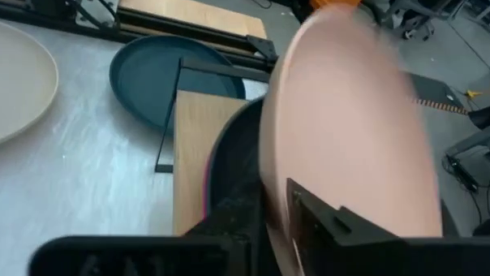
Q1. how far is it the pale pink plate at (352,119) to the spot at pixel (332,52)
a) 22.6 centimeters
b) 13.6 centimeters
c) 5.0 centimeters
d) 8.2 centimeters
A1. c)

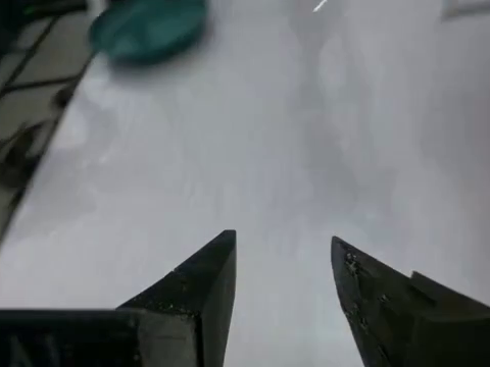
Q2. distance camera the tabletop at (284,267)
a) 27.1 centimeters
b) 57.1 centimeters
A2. a)

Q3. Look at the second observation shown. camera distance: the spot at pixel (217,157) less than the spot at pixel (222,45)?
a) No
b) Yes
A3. b)

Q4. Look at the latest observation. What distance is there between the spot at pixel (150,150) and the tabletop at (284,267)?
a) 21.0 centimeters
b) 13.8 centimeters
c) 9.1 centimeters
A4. a)

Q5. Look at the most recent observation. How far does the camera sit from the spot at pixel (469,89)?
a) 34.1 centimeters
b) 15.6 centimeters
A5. a)

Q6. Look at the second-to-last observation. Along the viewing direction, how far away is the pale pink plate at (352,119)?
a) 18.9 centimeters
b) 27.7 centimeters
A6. a)

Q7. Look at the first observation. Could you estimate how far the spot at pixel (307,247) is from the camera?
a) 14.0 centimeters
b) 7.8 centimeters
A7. b)

